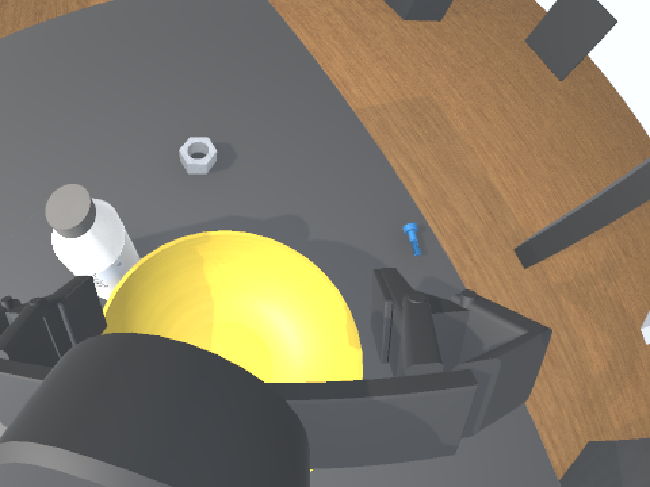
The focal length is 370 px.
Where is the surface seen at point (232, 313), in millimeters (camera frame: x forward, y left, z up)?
(292, 76, -57)

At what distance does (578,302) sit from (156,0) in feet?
6.205

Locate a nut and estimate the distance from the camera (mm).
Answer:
[198, 148], 341 mm

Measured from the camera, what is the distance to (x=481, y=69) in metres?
1.963

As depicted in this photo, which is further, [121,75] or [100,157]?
[121,75]

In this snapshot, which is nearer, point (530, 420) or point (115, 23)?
point (530, 420)

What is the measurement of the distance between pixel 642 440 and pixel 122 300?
1707mm

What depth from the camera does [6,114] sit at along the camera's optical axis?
0.298 meters

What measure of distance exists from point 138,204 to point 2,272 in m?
0.152

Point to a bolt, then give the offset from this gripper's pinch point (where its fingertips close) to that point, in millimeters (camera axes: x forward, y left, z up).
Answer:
[412,237], offset (243, -122, 26)

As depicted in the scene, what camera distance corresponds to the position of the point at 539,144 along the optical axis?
1.829 metres

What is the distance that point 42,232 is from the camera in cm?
27.1

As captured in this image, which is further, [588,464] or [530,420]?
[588,464]

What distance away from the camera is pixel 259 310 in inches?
11.65

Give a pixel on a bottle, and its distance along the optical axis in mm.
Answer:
(90, 237), 190 mm

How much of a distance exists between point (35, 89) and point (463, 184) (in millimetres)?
1503

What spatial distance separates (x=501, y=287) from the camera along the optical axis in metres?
1.337

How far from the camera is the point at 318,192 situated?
0.367 metres

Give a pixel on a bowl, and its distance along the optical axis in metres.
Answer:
(241, 306), 0.295 metres

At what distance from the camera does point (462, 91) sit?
5.858 feet

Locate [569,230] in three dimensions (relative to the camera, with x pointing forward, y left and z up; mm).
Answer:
(1157, -905, 47)
